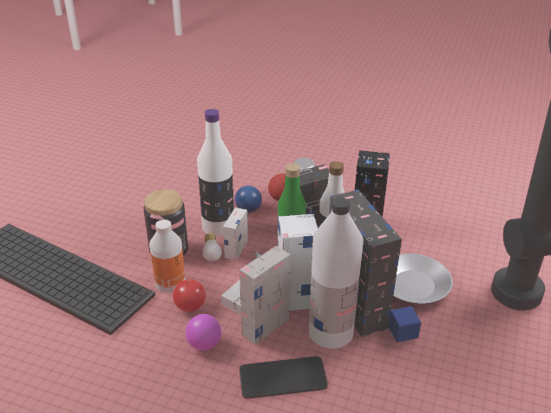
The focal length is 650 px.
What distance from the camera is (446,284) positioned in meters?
1.367

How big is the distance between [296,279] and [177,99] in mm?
1005

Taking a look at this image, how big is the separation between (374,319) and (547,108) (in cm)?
119.0

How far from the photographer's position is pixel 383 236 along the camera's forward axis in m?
1.160

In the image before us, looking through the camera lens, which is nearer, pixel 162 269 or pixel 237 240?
pixel 162 269

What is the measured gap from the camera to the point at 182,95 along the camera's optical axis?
2115 millimetres

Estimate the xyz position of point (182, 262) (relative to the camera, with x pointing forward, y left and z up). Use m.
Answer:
(1.357, 0.191, -0.115)

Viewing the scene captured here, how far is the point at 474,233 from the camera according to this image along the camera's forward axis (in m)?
1.535

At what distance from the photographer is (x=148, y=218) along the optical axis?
4.557 ft

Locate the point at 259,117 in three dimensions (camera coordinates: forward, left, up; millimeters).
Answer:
(1997, 47, 270)

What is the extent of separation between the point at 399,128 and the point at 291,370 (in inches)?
38.72

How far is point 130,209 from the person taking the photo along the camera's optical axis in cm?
160.9

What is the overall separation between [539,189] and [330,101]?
3.285 ft

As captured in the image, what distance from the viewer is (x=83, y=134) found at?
74.86 inches

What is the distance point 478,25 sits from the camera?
2.663 metres
